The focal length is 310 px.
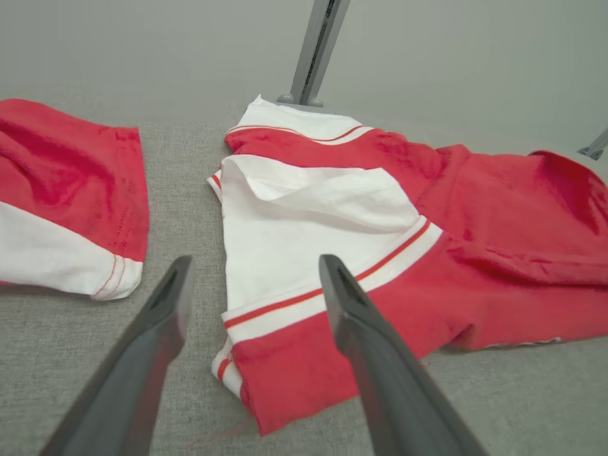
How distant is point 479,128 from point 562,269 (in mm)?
776

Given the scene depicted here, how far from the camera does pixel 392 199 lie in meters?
0.219

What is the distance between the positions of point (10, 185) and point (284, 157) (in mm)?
179

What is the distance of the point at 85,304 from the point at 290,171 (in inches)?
6.24

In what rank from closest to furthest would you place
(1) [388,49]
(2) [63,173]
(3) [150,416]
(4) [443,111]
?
(3) [150,416], (2) [63,173], (1) [388,49], (4) [443,111]

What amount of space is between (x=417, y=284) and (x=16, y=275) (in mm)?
215

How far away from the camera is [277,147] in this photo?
255 mm

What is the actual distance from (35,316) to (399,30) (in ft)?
2.503

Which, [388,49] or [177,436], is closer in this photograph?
[177,436]

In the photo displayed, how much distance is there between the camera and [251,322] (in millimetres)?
143

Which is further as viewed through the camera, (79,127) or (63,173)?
(79,127)

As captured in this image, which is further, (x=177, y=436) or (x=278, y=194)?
(x=278, y=194)

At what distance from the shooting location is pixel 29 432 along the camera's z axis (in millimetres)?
104

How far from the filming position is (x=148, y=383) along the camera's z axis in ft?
0.214

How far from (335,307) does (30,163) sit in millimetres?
184

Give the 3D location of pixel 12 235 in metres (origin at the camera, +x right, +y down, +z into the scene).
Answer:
(-0.136, 0.003, 0.125)

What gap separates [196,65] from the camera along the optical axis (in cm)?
60.6

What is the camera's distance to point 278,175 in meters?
0.227

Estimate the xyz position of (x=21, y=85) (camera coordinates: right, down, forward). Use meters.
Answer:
(-0.278, -0.144, 0.269)

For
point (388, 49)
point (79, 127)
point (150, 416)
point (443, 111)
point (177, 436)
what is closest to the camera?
point (150, 416)

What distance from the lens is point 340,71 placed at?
2.266ft

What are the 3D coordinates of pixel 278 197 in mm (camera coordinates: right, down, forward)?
(-17, -20, 208)

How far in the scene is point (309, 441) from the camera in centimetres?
13.8
